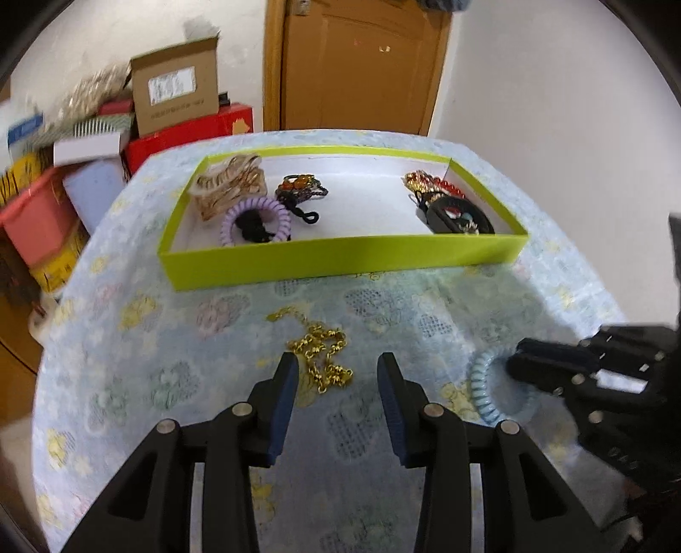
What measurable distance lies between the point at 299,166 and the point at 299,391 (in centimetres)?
21.8

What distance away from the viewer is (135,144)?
0.46 meters

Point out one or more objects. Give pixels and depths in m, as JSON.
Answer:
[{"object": "floral cloth", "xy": [178, 340], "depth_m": 0.128}]

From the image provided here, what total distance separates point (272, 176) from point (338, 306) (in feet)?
0.56

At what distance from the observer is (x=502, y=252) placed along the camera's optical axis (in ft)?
0.60

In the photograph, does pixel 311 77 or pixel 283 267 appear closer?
pixel 283 267

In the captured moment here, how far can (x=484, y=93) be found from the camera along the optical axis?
0.86 meters

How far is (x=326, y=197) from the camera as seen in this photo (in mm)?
226

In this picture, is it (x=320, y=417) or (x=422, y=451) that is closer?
(x=422, y=451)

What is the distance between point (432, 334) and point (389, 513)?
10.2 cm

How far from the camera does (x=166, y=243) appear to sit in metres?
0.14

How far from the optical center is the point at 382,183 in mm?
254

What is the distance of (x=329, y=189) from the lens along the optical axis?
9.32 inches

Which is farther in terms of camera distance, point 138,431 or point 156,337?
point 156,337

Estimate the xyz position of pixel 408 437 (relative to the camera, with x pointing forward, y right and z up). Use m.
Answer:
(0.068, 0.022, -0.044)

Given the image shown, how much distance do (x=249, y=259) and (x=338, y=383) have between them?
0.08 m

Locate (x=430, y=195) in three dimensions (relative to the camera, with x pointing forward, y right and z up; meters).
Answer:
(0.232, 0.092, 0.095)

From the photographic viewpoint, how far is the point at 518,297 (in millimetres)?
173
